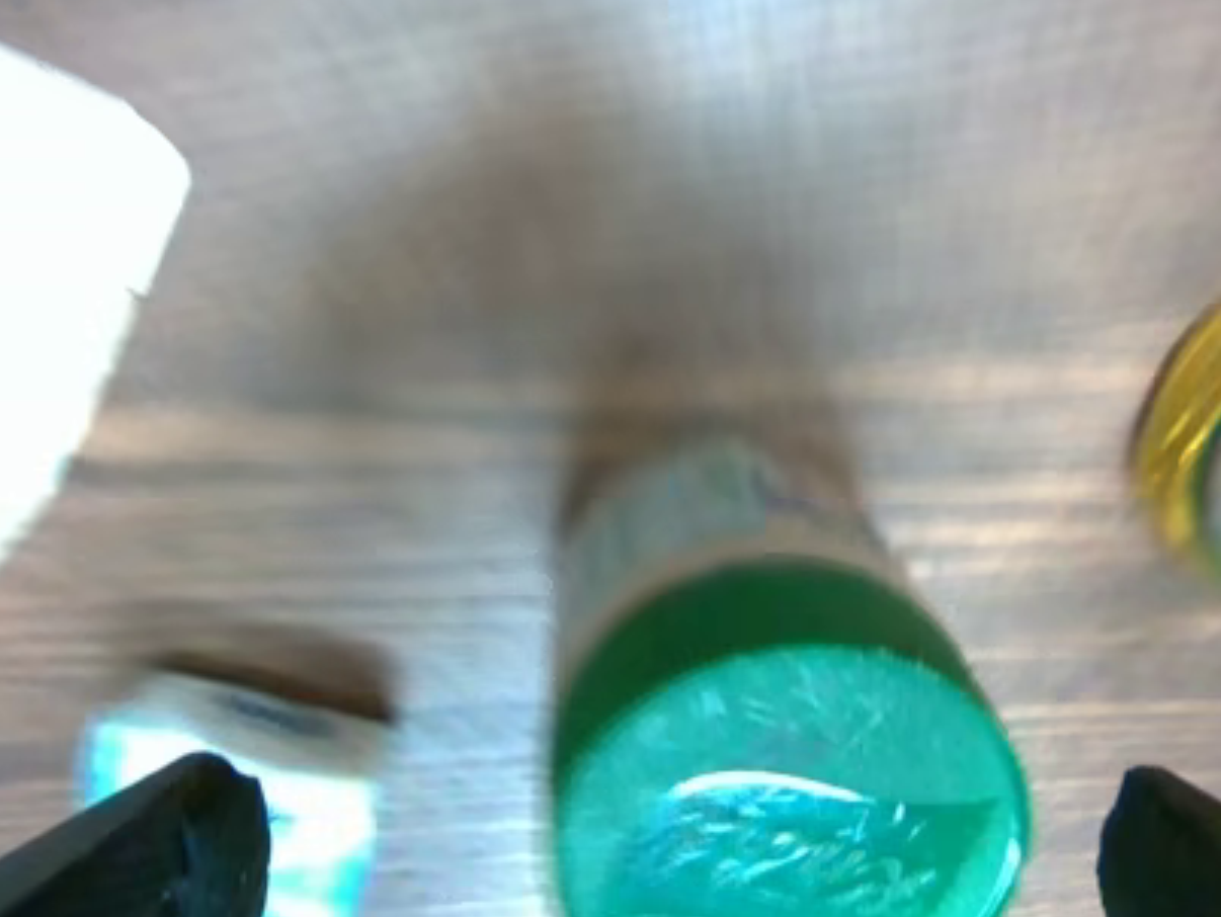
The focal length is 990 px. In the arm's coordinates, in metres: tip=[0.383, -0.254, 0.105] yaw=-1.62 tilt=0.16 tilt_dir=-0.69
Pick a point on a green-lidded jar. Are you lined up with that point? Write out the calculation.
Green-lidded jar: at (794, 784)
Spot straight below the gripper: (635, 620)
Offset right in the image ≈ 0.020 m
Offset up in the image ≈ -0.017 m
Image right, in the arm's axes = (cos(yaw), sin(yaw)) = (cos(-1.62), sin(-1.62)) = (-0.049, -0.999)
Image up, in the arm's axes = (-sin(yaw), cos(yaw)) = (0.999, -0.049)
Move = offset right × image right + offset up × image up = 0.020 × (-0.049, -0.999) + (-0.017) × (0.999, -0.049) = (-0.018, -0.019) m
New position = tip + move = (0.383, -0.254) + (-0.018, -0.019) = (0.365, -0.273) m
Distance to move = √((-0.018)² + (-0.019)²) = 0.026 m
Lined up (within 0.02 m)? 0.026 ≥ 0.02, so no
